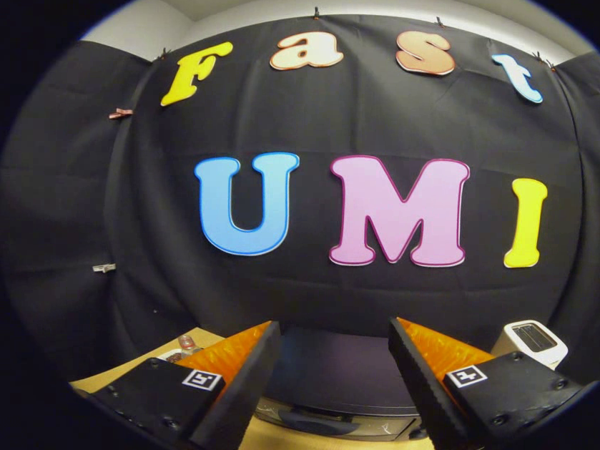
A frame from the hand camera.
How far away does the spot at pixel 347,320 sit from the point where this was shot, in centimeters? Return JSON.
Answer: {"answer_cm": 56.5}
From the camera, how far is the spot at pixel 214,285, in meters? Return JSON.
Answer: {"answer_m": 0.675}
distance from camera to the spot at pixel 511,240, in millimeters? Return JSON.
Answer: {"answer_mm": 424}
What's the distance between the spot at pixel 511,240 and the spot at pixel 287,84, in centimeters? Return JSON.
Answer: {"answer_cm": 83.0}
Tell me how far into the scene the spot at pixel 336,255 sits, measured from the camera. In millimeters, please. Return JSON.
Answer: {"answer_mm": 555}
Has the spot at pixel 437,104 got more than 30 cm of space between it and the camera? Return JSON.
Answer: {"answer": true}
